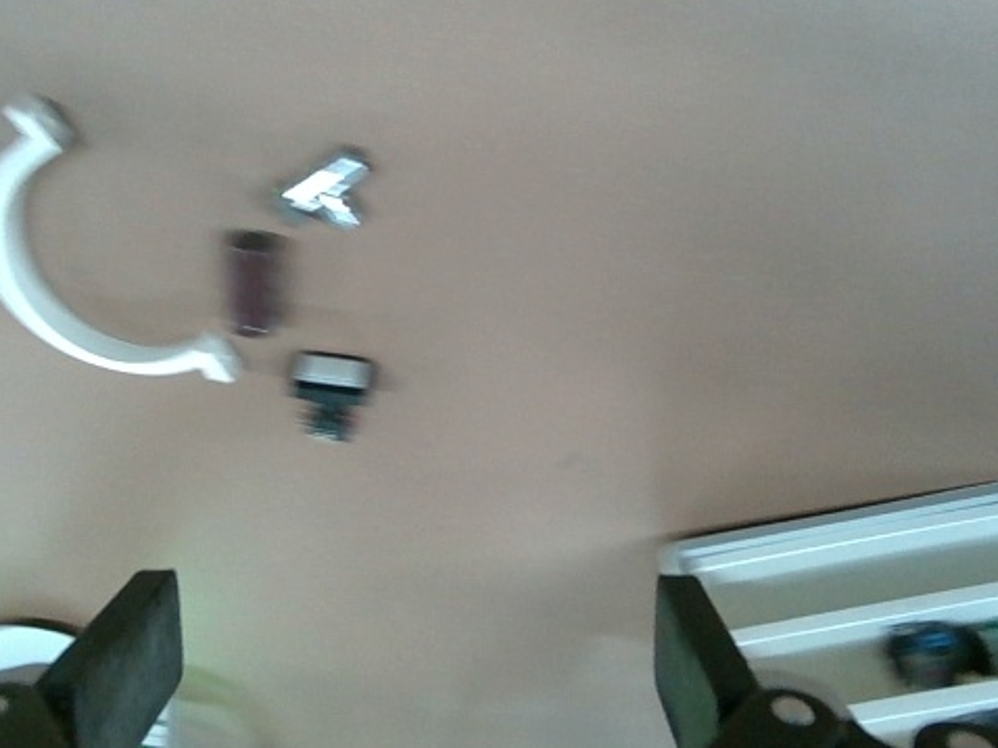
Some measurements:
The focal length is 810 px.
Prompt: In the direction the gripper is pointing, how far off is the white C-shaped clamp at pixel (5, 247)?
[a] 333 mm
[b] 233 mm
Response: [a] 333 mm

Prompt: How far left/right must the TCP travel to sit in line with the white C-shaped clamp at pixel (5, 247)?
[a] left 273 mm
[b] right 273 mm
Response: [a] left 273 mm

